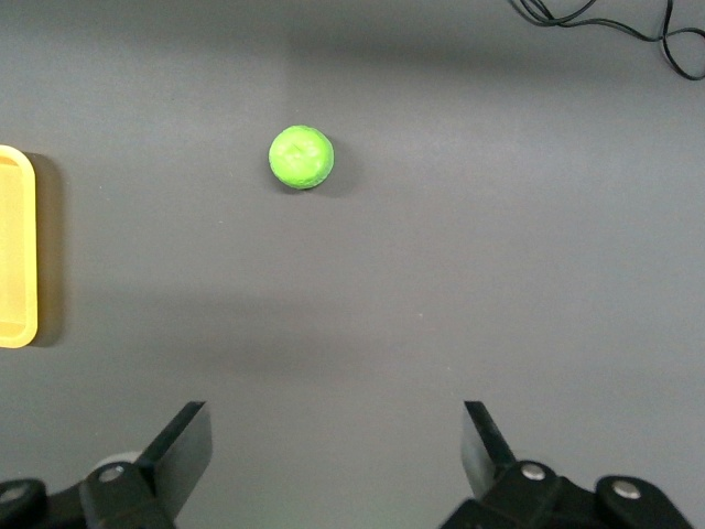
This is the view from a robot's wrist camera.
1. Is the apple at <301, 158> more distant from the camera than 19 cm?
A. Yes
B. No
A
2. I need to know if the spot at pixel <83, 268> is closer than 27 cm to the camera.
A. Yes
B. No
B
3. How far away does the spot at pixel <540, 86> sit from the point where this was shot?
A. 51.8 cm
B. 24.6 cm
A
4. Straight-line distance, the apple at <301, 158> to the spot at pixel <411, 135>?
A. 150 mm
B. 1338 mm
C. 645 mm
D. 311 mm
A
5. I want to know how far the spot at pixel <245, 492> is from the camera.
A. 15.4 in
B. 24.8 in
B
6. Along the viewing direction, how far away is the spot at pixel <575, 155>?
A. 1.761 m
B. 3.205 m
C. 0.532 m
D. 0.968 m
C
